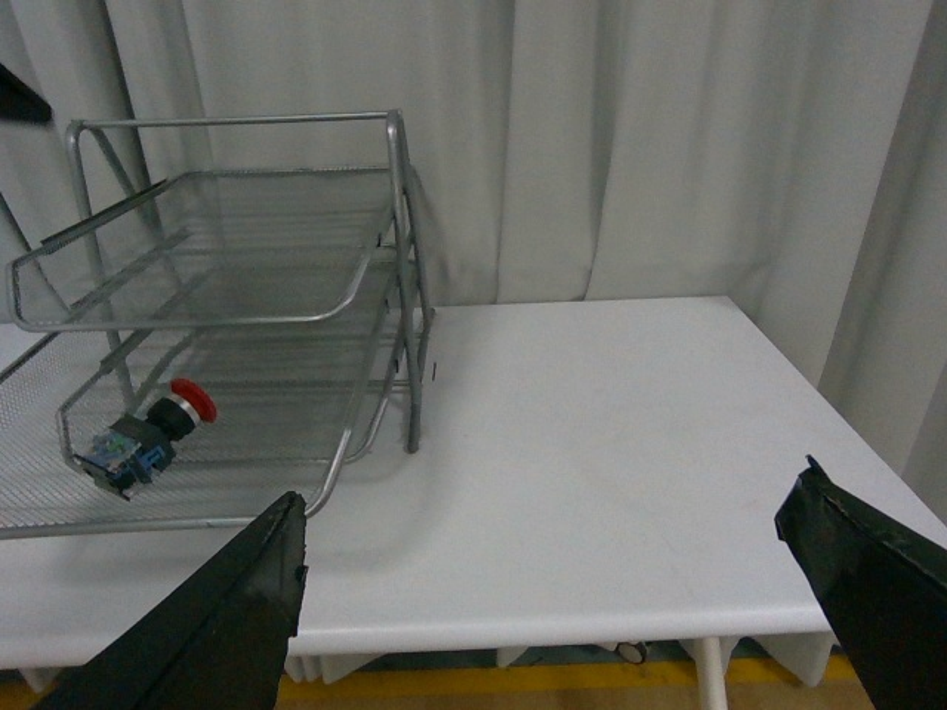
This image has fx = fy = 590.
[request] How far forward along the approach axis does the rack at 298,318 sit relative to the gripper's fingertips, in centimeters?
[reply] For the fingertips to be even with the rack at 298,318, the arm must advance 27.9 cm.
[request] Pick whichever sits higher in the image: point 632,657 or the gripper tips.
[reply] In the image, the gripper tips appear higher than point 632,657.
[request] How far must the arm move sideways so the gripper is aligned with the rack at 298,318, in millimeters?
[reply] The sideways correction needed to align the end effector with the rack at 298,318 is 126 mm left.
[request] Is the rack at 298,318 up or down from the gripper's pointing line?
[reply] For pointing at the rack at 298,318, the required vertical shift in the gripper's own frame is down.
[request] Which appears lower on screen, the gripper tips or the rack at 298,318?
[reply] The gripper tips are lower in the shot.
